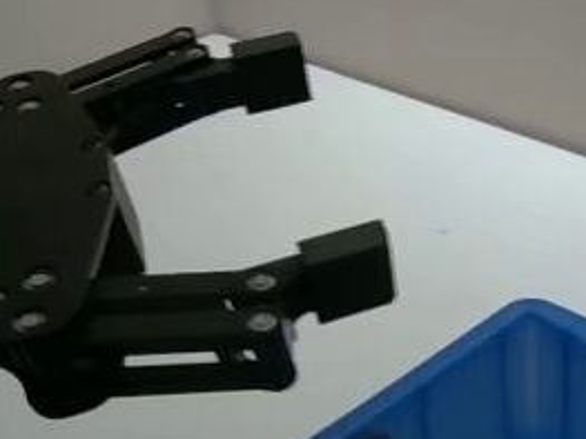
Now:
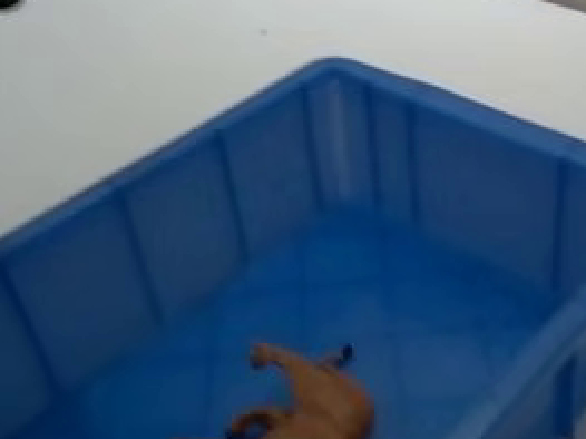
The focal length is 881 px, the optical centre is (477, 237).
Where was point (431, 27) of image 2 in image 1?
out of view
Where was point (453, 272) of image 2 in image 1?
out of view
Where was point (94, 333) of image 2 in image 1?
out of view
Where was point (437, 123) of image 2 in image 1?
out of view
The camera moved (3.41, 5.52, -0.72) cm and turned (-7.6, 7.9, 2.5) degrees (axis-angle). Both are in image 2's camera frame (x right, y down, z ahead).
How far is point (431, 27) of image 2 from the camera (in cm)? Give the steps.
Same point in image 1: out of view, so can't triangulate
Depth ~ 55.7 cm
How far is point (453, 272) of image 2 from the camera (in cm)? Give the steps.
Same point in image 1: out of view, so can't triangulate
Depth ~ 37.8 cm
